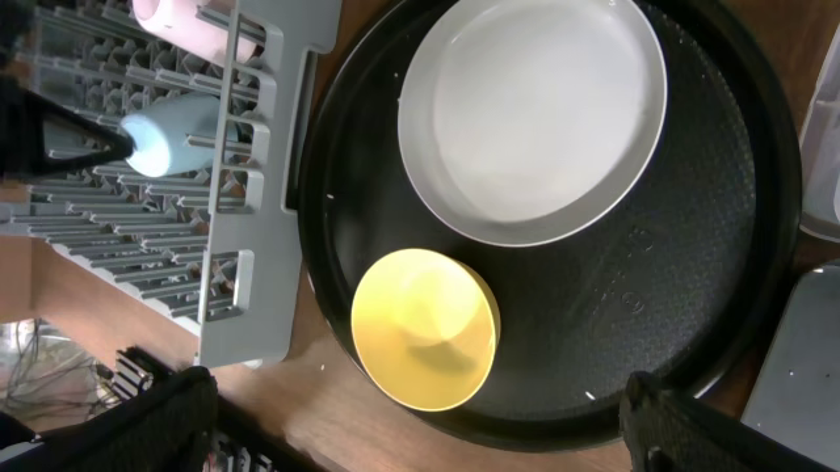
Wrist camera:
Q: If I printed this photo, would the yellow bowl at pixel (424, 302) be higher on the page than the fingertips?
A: Yes.
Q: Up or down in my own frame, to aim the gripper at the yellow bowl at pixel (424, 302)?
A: Down.
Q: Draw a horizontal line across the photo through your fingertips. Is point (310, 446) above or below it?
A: Below.
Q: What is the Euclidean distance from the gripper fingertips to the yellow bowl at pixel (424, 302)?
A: 26.4 centimeters.
